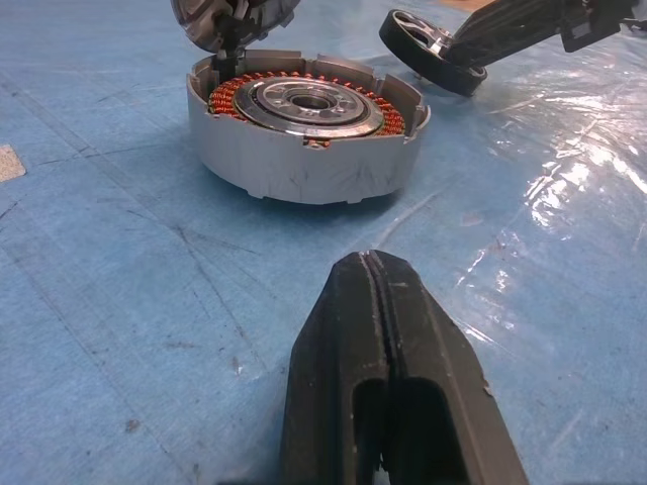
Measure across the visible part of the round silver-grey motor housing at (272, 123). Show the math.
True span ~ 8.2 cm
Opposite edges: (189, 113), (420, 142)
Span in the image = sqrt((420 - 189)**2 + (142 - 113)**2) = 233 px
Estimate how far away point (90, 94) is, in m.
0.197
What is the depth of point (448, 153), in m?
0.203
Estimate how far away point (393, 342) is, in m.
0.065
